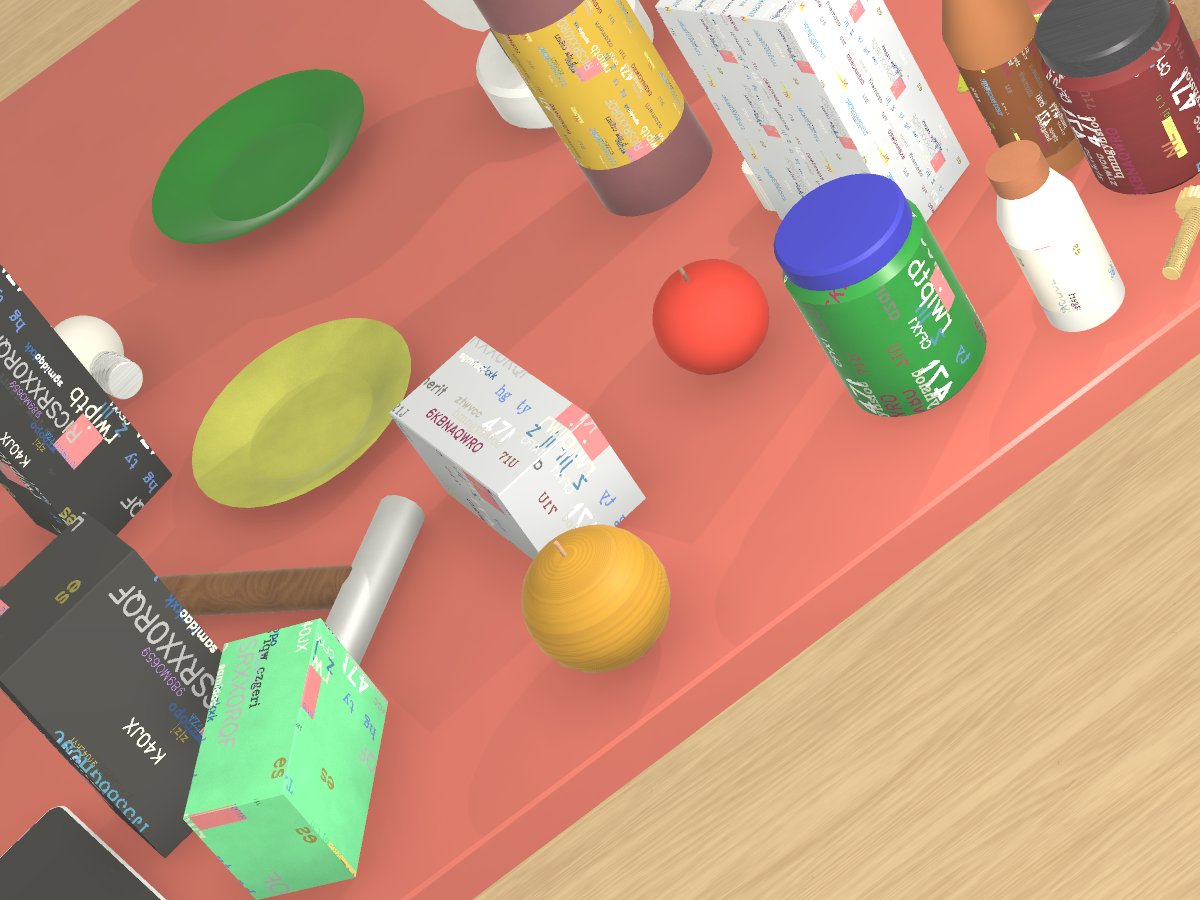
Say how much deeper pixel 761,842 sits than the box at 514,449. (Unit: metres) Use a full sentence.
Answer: In this image, pixel 761,842 is behind the box at 514,449 by roughly 0.78 m.
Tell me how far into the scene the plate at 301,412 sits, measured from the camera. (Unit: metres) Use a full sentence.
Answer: The distance from the camera to the plate at 301,412 is 1.95 m.
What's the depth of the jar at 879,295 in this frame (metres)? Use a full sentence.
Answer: The estimated depth of the jar at 879,295 from the camera is 1.64 m.
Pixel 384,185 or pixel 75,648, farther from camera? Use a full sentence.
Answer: Ranking pixel 384,185 and pixel 75,648 by depth, the farther comes out as pixel 384,185.
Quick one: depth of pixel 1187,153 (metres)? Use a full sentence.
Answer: The estimated depth of pixel 1187,153 from the camera is 1.71 m.
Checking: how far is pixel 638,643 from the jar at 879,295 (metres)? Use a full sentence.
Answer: The distance from pixel 638,643 to the jar at 879,295 is 0.22 m.
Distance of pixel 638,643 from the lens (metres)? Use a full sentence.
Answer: The z-distance from the camera to pixel 638,643 is 1.64 m.
